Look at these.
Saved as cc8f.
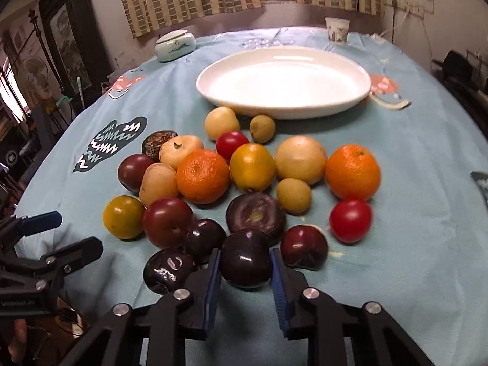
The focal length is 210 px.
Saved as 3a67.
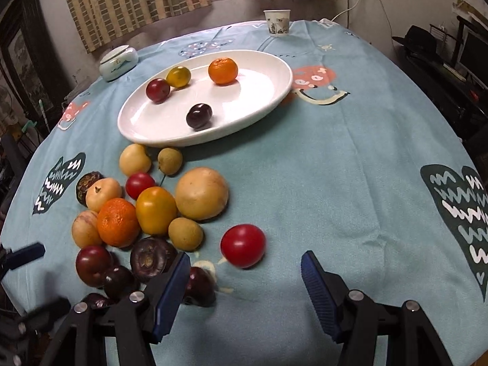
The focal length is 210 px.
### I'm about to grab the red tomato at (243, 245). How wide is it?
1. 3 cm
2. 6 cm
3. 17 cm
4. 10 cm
1. 3 cm

